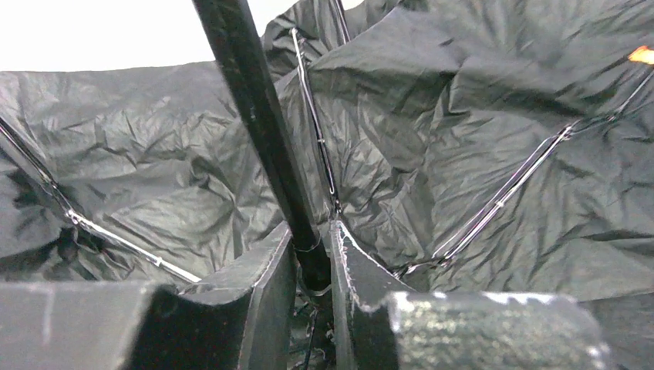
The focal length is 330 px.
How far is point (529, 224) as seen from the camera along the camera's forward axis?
0.796ft

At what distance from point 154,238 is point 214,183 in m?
0.06

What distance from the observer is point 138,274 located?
0.837ft

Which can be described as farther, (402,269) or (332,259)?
(402,269)

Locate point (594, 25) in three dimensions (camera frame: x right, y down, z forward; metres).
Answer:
(0.253, -0.154, 0.310)

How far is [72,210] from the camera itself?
0.930 feet

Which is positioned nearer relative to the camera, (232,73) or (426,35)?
(232,73)

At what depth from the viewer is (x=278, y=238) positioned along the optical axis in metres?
0.12

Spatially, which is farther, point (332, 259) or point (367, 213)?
point (367, 213)

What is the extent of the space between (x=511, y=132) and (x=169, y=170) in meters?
0.30

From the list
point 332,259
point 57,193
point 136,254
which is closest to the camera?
point 332,259

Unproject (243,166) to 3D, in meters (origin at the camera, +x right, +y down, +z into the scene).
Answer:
(-0.071, -0.020, 0.291)

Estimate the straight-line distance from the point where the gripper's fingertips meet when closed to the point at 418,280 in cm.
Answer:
11.9

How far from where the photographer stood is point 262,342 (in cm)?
7.1

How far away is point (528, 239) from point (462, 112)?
0.12 meters

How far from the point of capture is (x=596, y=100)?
27.9cm

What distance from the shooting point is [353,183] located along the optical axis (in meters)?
0.27

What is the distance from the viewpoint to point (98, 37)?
395 millimetres

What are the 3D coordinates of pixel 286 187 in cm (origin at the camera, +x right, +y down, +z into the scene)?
(-1.0, 0.0, 9.0)

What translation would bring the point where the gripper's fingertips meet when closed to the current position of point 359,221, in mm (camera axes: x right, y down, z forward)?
(32, 8, 109)

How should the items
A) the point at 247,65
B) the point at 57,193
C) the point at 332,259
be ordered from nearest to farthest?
the point at 247,65 < the point at 332,259 < the point at 57,193

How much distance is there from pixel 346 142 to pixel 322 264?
0.18 m

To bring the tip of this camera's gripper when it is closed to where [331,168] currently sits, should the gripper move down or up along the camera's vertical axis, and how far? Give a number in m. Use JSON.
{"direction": "up", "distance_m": 0.034}

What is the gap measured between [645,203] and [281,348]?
279mm

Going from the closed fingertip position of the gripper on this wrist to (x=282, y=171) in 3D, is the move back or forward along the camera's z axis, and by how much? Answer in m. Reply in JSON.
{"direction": "back", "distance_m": 0.062}

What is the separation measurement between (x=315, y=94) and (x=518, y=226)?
0.672ft

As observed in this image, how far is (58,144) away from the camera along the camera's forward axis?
1.038 feet
